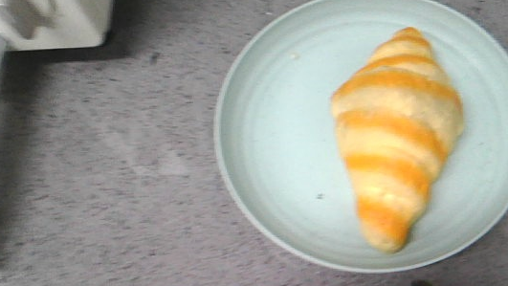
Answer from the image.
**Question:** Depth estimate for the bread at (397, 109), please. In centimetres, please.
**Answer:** The camera sees the bread at (397, 109) at a depth of 27.8 cm.

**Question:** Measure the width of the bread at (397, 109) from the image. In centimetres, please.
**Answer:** The bread at (397, 109) is roughly 7.8 cm across.

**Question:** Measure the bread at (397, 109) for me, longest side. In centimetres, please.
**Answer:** The actual length of the bread at (397, 109) is close to 11.4 cm.

